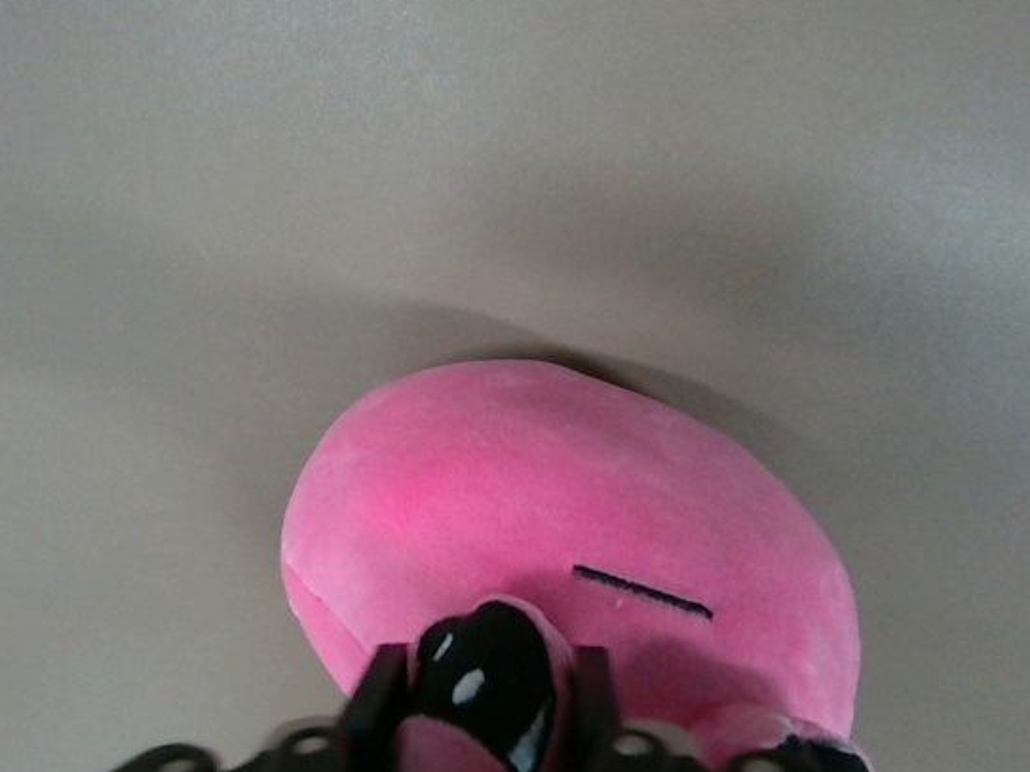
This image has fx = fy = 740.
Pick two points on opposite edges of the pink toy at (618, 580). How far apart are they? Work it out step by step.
Actual span ≈ 13.7 cm
Edge pixels: (335, 675), (807, 517)
Span in the image = √((807 - 335)² + (675 - 517)²) = 498 px
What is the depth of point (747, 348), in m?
0.277
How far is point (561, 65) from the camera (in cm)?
24.2
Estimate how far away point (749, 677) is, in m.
0.166
